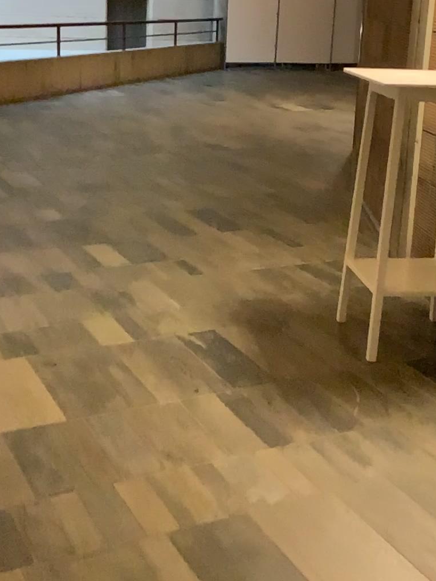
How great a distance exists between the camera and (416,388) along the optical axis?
3608mm

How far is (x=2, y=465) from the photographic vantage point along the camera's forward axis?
293 cm

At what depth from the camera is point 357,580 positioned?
8.05 ft

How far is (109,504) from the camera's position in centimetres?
275

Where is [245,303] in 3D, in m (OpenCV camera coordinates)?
(0.14, 0.06, 4.46)

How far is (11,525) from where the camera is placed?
8.62 feet

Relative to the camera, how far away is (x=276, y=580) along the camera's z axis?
2443 mm

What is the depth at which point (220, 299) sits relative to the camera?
450 cm

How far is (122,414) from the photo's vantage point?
3.32m

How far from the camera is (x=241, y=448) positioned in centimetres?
311
